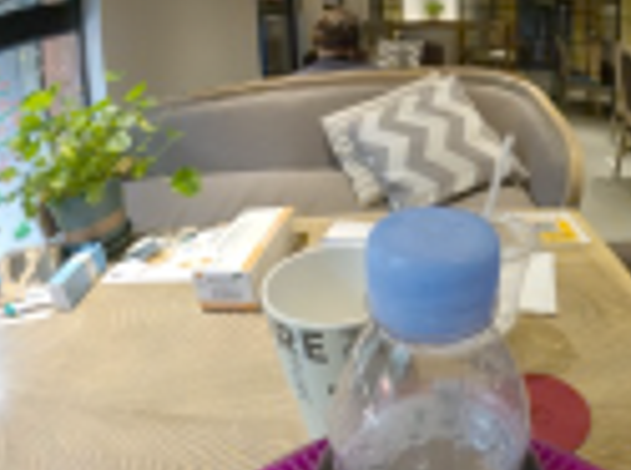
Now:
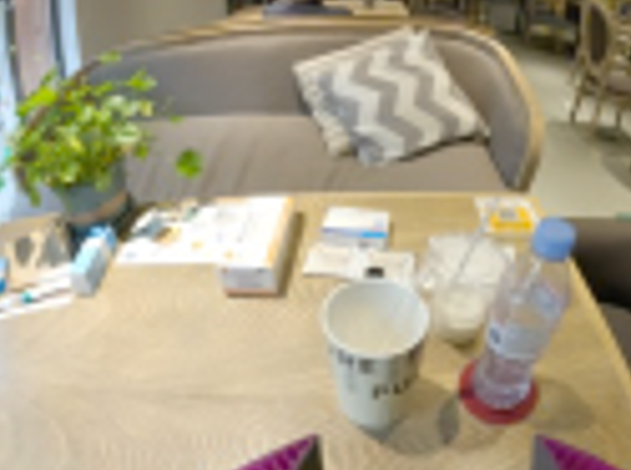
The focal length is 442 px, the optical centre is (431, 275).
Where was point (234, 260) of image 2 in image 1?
[211, 265]
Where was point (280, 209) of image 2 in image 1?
[272, 219]
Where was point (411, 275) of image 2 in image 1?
hidden
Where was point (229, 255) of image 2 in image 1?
[206, 260]
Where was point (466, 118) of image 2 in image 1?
[502, 159]
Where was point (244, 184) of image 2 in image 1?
hidden
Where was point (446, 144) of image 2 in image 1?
[483, 188]
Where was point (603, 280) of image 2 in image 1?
out of view
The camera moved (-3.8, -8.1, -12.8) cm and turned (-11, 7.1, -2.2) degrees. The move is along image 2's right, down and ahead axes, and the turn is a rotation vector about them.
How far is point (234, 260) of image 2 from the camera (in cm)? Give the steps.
Match in image 1: (211, 265)
Lens distortion: too large to triangulate
Depth by eye ≈ 51.1 cm
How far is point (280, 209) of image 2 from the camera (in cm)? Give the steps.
Match in image 1: (272, 219)
Lens distortion: too large to triangulate
Depth by eye ≈ 59.4 cm
